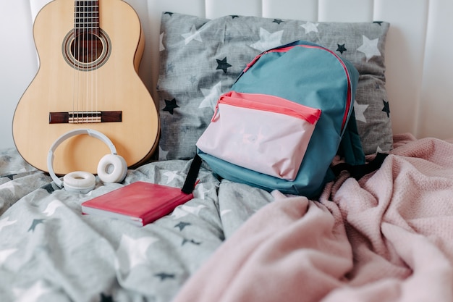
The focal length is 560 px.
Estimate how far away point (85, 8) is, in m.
1.446
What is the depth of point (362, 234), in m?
1.027
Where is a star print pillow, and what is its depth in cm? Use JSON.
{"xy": [235, 47], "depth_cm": 143.3}
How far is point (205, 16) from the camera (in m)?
1.554
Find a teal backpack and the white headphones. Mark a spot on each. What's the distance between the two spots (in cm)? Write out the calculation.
Teal backpack: pixel (285, 97), depth ≈ 121.8 cm
White headphones: pixel (87, 179), depth ≈ 125.0 cm
Difference in the image plane ≈ 47.8 cm
Depth difference = 125.0 - 121.8 = 3.2 cm
Total distance = √(difference in the image plane² + depth difference²) = √(47.8² + 3.2²) = 47.9 cm
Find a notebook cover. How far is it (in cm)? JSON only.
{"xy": [137, 203], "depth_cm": 111.4}
